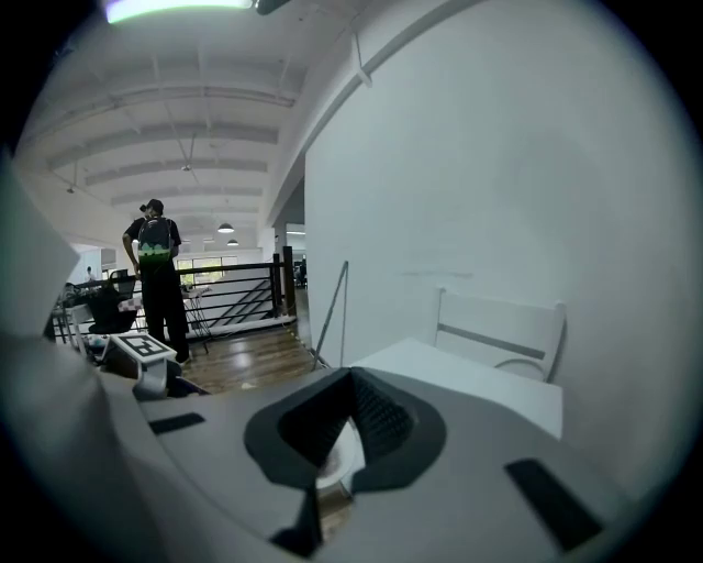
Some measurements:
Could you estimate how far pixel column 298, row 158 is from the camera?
1.487 m.

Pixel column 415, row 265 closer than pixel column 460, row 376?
No.

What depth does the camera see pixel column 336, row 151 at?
0.936 m.

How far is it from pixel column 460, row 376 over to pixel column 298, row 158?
2.116 m.

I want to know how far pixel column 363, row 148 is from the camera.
0.727 m.

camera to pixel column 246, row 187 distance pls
4.008 m.

